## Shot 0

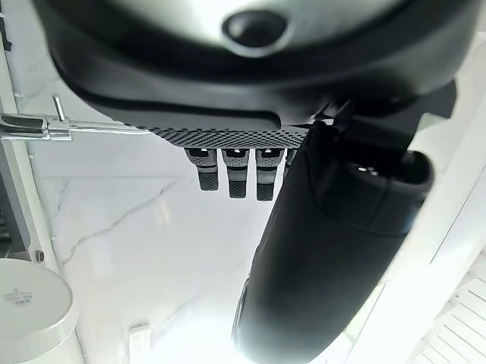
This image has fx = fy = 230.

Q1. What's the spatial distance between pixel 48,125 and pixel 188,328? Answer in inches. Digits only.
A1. 35.3

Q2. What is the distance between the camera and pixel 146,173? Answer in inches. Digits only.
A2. 23.8

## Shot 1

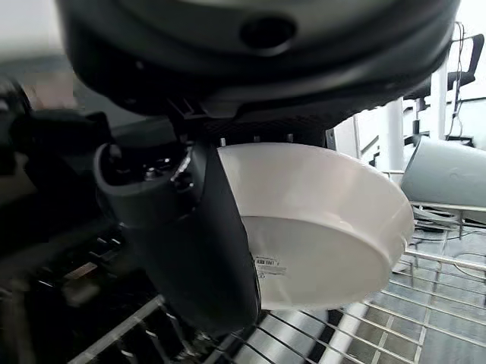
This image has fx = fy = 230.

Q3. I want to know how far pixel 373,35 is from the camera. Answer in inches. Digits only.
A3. 1.6

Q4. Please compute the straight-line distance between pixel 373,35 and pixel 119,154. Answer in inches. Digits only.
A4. 2.3

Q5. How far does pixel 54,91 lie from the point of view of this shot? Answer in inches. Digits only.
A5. 5.0

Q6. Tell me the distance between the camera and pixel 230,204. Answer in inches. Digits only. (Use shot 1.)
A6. 2.7

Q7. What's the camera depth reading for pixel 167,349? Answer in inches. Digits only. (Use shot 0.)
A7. 37.6

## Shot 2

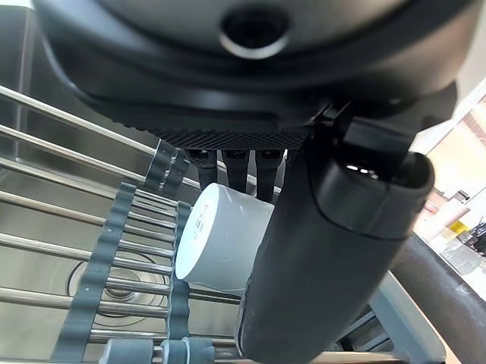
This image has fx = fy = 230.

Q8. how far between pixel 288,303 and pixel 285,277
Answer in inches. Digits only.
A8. 0.4

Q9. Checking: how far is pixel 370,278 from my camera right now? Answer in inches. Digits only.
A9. 2.2

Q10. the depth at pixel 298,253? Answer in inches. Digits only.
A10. 2.2

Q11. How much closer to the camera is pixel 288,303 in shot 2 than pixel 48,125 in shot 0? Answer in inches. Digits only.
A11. 12.1

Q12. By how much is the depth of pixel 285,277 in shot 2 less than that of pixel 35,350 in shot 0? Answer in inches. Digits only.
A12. 8.5

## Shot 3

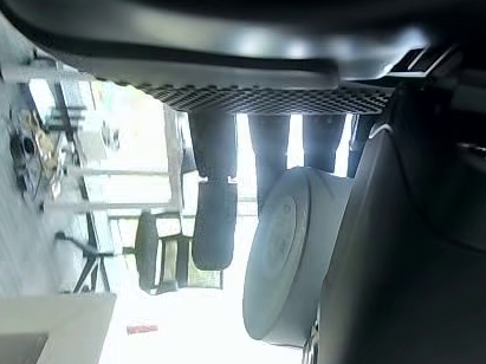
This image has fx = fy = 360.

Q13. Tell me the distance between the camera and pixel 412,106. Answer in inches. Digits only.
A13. 2.1

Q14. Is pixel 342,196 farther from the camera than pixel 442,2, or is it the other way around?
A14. pixel 342,196

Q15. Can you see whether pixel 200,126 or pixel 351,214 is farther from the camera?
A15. pixel 200,126

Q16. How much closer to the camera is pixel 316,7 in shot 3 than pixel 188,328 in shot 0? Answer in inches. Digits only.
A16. 35.9

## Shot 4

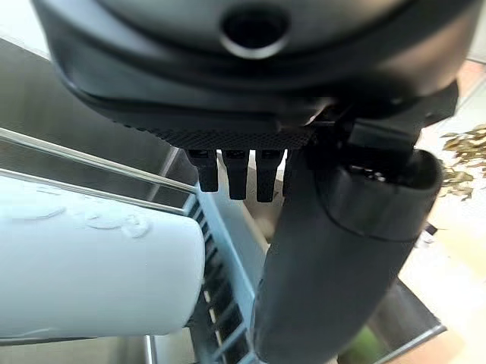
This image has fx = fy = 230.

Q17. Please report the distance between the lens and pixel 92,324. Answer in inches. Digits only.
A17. 3.8

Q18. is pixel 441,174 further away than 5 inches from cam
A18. nope

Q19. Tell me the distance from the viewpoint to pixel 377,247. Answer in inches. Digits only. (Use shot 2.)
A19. 2.0

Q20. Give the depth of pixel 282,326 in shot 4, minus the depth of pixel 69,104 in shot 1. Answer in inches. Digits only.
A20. -2.0

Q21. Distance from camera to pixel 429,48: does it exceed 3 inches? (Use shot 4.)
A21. nope

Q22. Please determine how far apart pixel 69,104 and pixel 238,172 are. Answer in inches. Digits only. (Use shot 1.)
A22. 4.2

